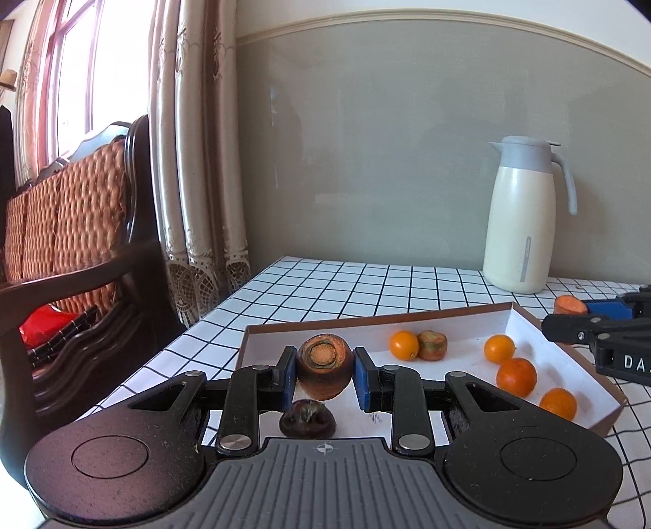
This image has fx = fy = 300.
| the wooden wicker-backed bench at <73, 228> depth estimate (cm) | 70.2 |
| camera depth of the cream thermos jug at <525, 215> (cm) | 42.0 |
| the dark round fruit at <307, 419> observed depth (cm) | 22.0 |
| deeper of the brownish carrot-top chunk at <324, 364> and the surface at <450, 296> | surface at <450, 296> |
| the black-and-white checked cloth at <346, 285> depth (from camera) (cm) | 53.8 |
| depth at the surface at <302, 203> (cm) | 66.7 |
